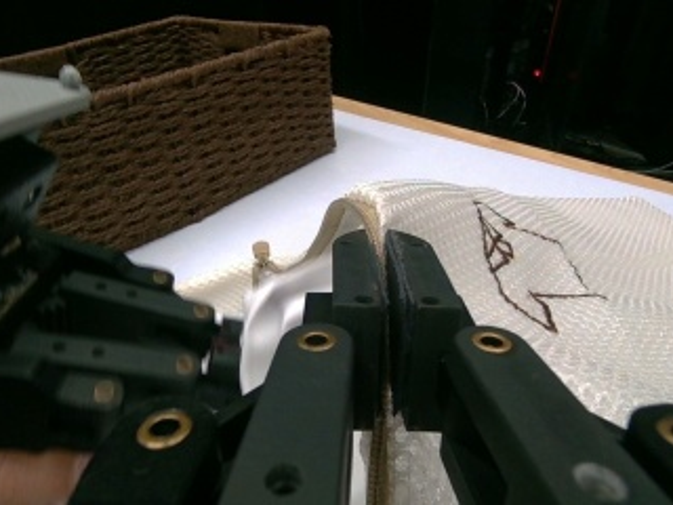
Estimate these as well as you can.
Need the closer of the point at (30,171) and the point at (152,344) to the camera. Reply in plain English. -> It looks like the point at (30,171) is nearer.
How far away from the viewer does the point at (465,184) sit? Reply in plain English. -> I'd estimate 42.5 cm.
farther from camera: the point at (236,306) than the point at (51,310)? True or false? -> True.
The point at (362,369) closer than the point at (127,335)? True or false? -> True.
